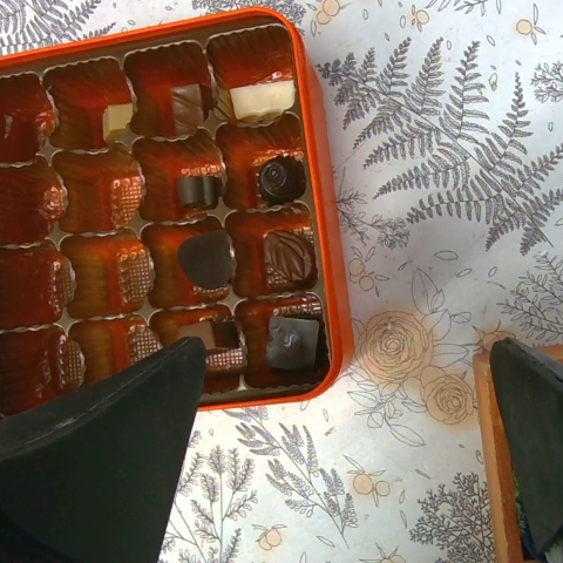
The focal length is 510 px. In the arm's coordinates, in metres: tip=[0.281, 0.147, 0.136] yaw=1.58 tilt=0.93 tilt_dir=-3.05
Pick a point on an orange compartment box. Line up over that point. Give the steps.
Orange compartment box: pixel (149, 235)
Spot straight below the gripper: (377, 332)
Error right in the picture ~ -0.111 m
Error up in the picture ~ 0.051 m
Picture right, in the arm's axes = (cos(yaw), sin(yaw)) = (cos(1.58), sin(1.58)) = (-0.009, 1.000)
Picture up, in the arm's axes = (-sin(yaw), cos(yaw)) = (-1.000, -0.009)
Move = error right * picture right + error up * picture up = -0.111 * (-0.009, 1.000) + 0.051 * (-1.000, -0.009) = (-0.050, -0.111) m
Goal = tip + move = (0.281, 0.147) + (-0.050, -0.111) = (0.231, 0.036) m
Distance to move = sqrt((-0.050)**2 + (-0.111)**2) = 0.122 m
Lined up already (within 0.02 m)? 0.122 >= 0.02, so no
